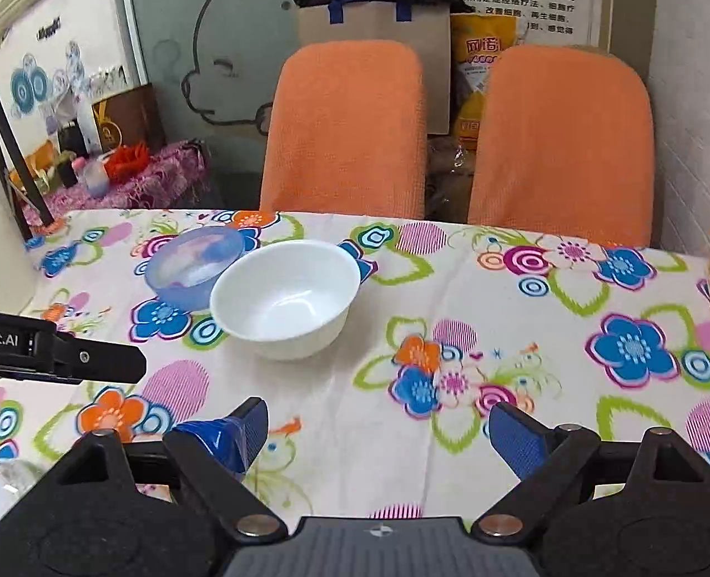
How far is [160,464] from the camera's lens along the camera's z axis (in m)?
0.079

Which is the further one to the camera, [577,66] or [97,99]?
[97,99]

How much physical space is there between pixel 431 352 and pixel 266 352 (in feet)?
0.391

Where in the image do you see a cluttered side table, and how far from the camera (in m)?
(122, 175), 1.321 m

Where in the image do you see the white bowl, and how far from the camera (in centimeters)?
(286,297), 35.5 centimeters

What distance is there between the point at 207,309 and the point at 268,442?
0.518 feet

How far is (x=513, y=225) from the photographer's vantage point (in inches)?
30.32

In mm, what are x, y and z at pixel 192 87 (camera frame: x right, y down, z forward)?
(-656, -799, 1421)

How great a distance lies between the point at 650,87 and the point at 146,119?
69.93 inches

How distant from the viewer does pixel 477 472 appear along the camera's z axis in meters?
0.223

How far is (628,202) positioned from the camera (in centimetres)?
66.9

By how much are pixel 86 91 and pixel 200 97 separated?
2.454 ft

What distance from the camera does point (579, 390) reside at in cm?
25.4

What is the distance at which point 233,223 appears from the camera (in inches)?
18.83

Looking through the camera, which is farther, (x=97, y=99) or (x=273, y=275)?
(x=97, y=99)

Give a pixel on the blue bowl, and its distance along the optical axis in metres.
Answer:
[197,267], 0.414 metres

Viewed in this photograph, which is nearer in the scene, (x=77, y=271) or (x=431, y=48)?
(x=77, y=271)

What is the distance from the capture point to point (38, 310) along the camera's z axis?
398 millimetres

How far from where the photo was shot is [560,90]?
0.655m

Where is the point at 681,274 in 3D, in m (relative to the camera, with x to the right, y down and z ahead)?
(0.333, -0.018, 0.328)
